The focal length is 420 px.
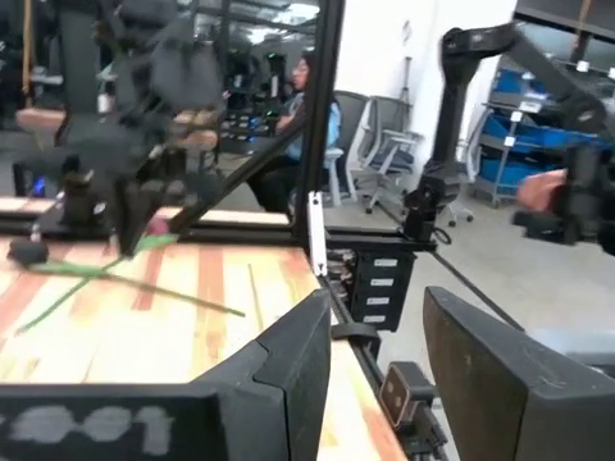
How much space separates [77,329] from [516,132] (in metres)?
4.67

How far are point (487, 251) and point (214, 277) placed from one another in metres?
3.16

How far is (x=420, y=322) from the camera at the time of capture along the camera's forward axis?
220.0 centimetres

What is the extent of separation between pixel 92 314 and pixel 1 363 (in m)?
0.10

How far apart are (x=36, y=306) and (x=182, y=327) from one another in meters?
0.17

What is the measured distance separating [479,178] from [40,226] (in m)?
4.57

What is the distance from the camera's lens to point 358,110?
11.586ft

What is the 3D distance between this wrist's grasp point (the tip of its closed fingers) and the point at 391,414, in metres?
0.31

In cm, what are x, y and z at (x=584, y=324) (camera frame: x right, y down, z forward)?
(166.2, 56.4, 232.7)

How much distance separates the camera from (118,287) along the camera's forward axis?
0.56 metres

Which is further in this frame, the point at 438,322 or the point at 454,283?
the point at 454,283

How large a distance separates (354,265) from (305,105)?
0.31 metres

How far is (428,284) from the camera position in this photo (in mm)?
2639

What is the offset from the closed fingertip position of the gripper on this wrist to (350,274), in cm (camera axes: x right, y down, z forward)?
(6.7, 6.7, 70.9)

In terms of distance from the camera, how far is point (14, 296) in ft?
1.69

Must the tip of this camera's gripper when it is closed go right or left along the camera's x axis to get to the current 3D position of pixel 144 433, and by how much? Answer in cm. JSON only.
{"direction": "left", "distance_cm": 3.4}

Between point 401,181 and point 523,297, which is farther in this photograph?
point 401,181

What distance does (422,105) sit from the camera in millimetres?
4444

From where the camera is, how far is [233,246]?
735mm

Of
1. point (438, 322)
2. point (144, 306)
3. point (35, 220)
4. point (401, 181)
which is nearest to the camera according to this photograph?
point (438, 322)

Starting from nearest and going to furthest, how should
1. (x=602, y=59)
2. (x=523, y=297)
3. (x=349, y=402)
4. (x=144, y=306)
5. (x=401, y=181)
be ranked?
(x=349, y=402)
(x=144, y=306)
(x=523, y=297)
(x=401, y=181)
(x=602, y=59)

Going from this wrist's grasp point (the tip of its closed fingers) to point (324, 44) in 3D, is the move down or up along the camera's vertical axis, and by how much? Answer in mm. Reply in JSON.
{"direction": "up", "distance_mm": 312}

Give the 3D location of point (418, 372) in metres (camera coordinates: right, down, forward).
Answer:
(0.104, 0.132, 0.378)

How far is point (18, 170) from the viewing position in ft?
7.51

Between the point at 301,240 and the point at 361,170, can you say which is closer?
the point at 301,240

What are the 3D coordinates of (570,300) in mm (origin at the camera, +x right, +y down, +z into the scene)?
(1775, 470, 2631)

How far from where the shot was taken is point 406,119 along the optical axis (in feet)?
14.66
